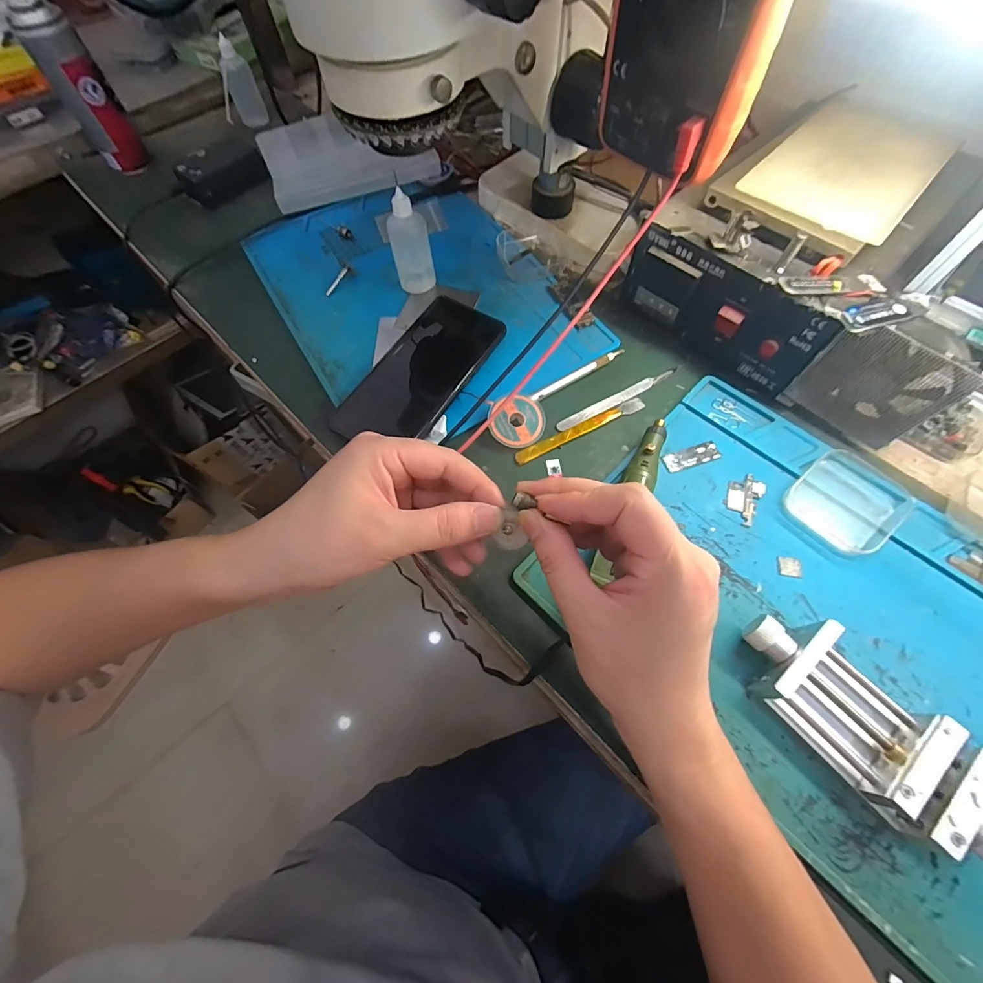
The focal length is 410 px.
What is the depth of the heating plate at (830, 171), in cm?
32.1
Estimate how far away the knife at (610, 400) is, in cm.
35.0
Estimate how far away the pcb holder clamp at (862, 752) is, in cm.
22.6
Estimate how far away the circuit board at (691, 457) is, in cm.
32.0
